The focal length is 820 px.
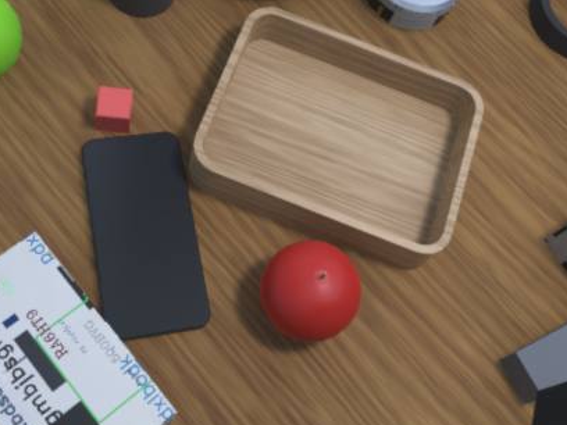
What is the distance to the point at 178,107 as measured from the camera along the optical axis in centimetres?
65.2

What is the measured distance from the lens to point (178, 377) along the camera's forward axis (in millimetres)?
577

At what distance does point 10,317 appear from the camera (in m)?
0.493

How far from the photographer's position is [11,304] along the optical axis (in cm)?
49.6

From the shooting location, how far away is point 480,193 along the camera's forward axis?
0.679 m

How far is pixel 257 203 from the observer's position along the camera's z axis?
61.8 cm

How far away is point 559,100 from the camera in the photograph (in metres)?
0.729
